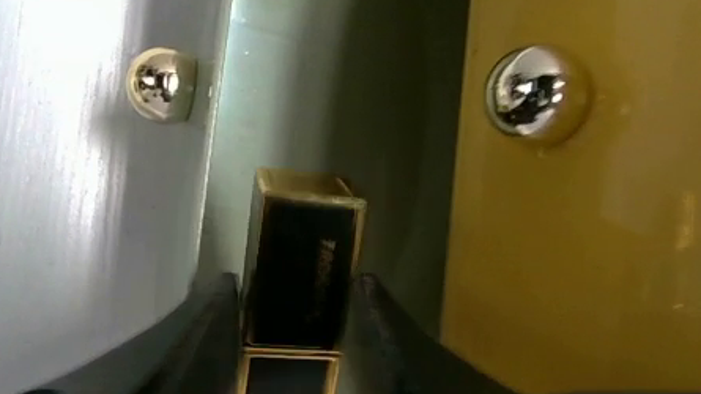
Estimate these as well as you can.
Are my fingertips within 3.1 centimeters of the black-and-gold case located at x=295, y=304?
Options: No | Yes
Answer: Yes
